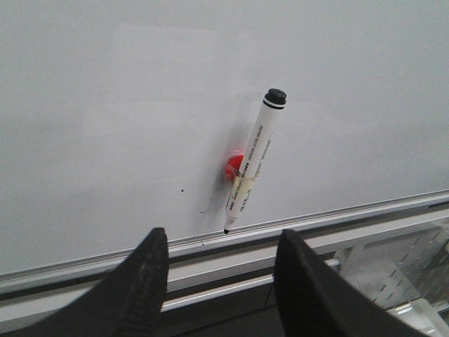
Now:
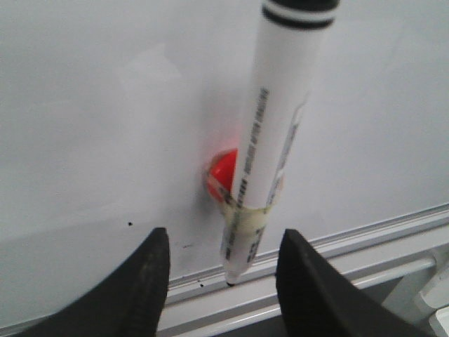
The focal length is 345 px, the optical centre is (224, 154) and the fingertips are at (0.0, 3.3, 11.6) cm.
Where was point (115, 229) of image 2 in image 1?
[174, 193]
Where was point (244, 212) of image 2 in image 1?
[244, 179]
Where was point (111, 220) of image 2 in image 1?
[175, 186]
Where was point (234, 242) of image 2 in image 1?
[236, 197]
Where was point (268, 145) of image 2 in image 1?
[259, 147]
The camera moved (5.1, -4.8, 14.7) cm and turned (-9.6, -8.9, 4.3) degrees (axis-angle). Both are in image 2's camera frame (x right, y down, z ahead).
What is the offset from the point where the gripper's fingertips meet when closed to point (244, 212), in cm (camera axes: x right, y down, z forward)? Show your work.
In image 1: (244, 179)
Lens distortion: small
With the camera's turn undone = (244, 179) rotated by (9.6, 8.9, -4.3) degrees = (299, 117)
Parallax in y = 117 - 212 = -95 px
Pixels from centre = 117 - 154 = -37 px
Depth = (focal length * move down - pixels from centre * move ahead) / parallax = (345 * (-4.8) - (-37) * 14.7) / (-95) = (-1656 - (-543.9)) / (-95) = -1112.1 / (-95) = 11.7 cm
Right of the camera = (x - centre x) * depth / focal length = (244 - 224) * 11.7 / 345 = 0.7 cm
Down from the camera = (y - centre y) * depth / focal length = (212 - 154) * 11.7 / 345 = 2.0 cm
From the fingertips = (right, down, depth) - fingertips = (0.7, 2.0, 11.7) - (0.0, 3.3, 11.6) = (0.7, -1.3, 0.1) cm
Between the fingers? maybe
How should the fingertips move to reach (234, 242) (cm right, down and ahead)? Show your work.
In image 1: (236, 197)
Lens distortion: small
With the camera's turn undone = (236, 197) rotated by (9.6, 8.9, -4.3) degrees = (291, 136)
Parallax in y = 136 - 242 = -106 px
Pixels from centre = 136 - 154 = -18 px
Depth = (focal length * move down - pixels from centre * move ahead) / parallax = (345 * (-4.8) - (-18) * 14.7) / (-106) = (-1656 - (-264.6)) / (-106) = -1391.4 / (-106) = 13.1 cm
Right of the camera = (x - centre x) * depth / focal length = (234 - 224) * 13.1 / 345 = 0.4 cm
Down from the camera = (y - centre y) * depth / focal length = (242 - 154) * 13.1 / 345 = 3.3 cm
From the fingertips = (right, down, depth) - fingertips = (0.4, 3.3, 13.1) - (0.0, 3.3, 11.6) = (0.4, 0.0, 1.5) cm
Between the fingers? maybe
